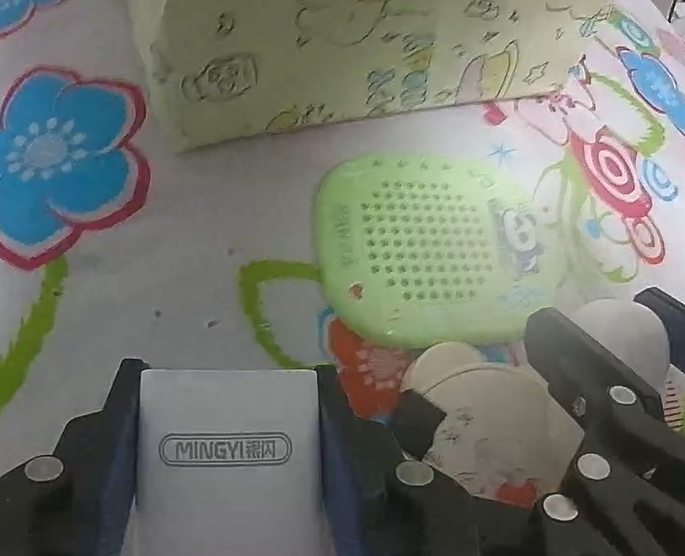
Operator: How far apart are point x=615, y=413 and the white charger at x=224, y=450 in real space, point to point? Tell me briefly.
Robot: The distance of point x=615, y=413 from the white charger at x=224, y=450 is about 0.08 meters.
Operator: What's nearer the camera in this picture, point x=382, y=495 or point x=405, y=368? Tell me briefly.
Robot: In the comparison between point x=382, y=495 and point x=405, y=368, the closer to the camera is point x=382, y=495.
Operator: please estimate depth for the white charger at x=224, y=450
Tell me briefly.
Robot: The range from the camera to the white charger at x=224, y=450 is 0.09 meters.
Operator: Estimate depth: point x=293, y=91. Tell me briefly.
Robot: From the lens, point x=293, y=91 is about 0.16 meters away.
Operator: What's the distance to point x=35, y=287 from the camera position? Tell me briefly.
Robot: Looking through the camera, point x=35, y=287 is about 0.14 meters away.
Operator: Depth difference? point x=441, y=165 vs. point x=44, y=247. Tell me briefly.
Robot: Point x=441, y=165 is more remote from the camera than point x=44, y=247 by 0.04 meters.
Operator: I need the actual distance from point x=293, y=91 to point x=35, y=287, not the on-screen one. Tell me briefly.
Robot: Point x=293, y=91 and point x=35, y=287 sit about 0.11 meters from each other.
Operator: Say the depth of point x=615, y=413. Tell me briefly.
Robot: From the viewpoint of this photo, point x=615, y=413 is 0.10 meters away.
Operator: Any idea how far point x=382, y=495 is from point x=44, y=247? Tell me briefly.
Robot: The actual distance between point x=382, y=495 and point x=44, y=247 is close to 0.13 meters.
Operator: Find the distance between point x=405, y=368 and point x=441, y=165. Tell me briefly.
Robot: In the real scene, point x=405, y=368 and point x=441, y=165 are separated by 0.08 meters, point to point.
